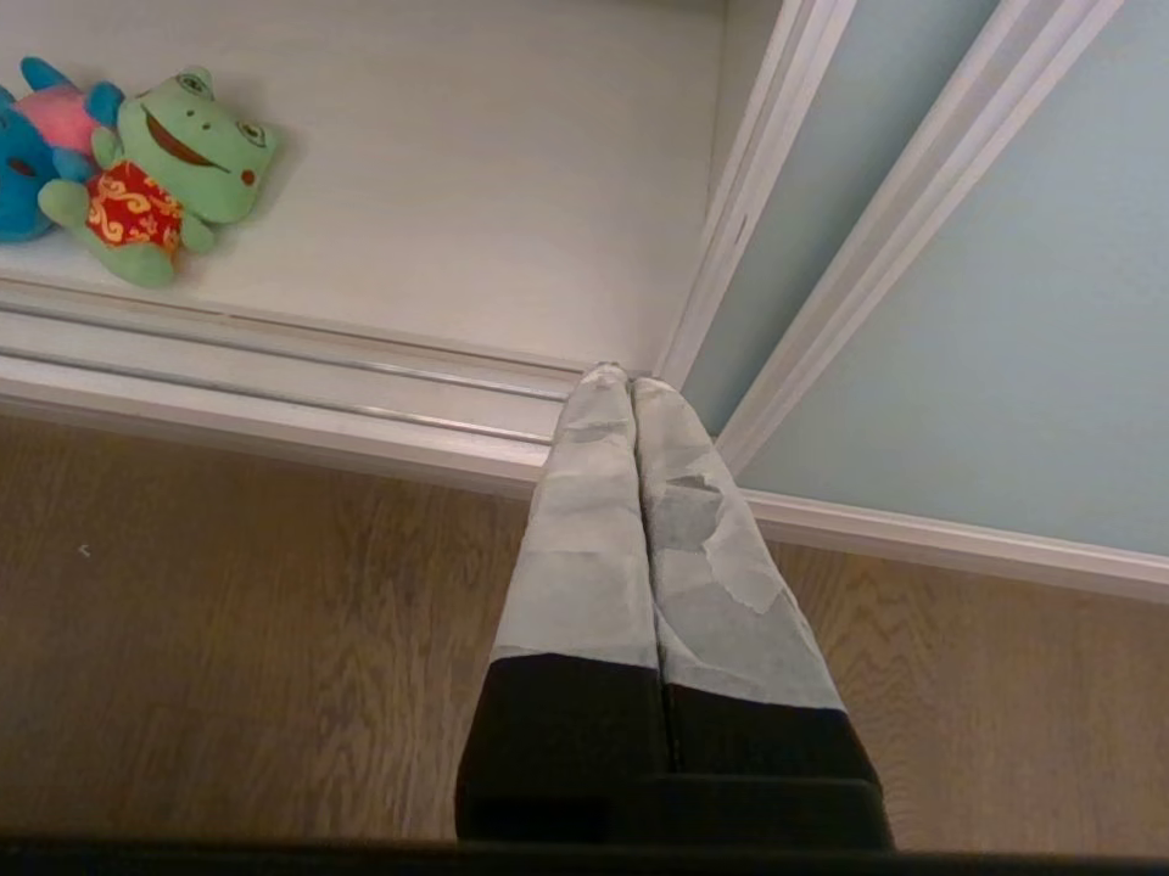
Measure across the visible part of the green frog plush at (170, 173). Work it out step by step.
True size ~ 17.2 cm
Edge pixels: (94, 252), (229, 112)
Size in the image = sqrt((229 - 94)**2 + (252 - 112)**2) = 194 px
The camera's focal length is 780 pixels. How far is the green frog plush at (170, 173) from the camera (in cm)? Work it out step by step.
Distance = focal length * true size / size in the image = 780 * 17.2 / 194 = 69.2 cm
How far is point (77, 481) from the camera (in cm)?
74.1
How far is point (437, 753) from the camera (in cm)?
68.1
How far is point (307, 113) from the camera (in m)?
0.79
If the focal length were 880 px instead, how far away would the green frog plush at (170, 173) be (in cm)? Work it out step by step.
Distance = focal length * true size / size in the image = 880 * 17.2 / 194 = 78.0 cm
